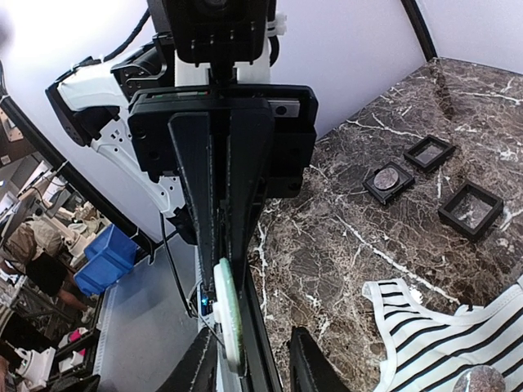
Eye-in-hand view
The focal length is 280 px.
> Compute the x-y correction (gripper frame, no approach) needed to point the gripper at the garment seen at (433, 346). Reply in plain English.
To center the garment seen at (433, 346) on the tool axis, the gripper moves 149 millimetres to the right and 102 millimetres down.
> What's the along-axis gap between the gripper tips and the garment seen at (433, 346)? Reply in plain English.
Ignoring sideways offset, the garment seen at (433, 346) is ahead of the fingertips along the approach axis by 44 millimetres.
